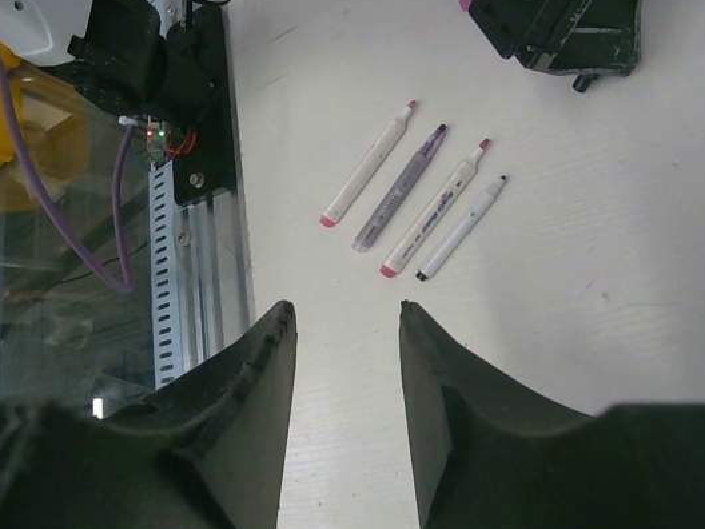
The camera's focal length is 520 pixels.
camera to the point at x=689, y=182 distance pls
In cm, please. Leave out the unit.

27.6

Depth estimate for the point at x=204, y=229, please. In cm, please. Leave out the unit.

46.7

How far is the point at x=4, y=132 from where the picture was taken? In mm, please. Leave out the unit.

640

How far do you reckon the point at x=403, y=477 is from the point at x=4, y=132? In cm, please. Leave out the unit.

63.4

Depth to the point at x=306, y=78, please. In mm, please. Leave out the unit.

428

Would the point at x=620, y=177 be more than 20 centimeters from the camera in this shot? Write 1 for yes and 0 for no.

1

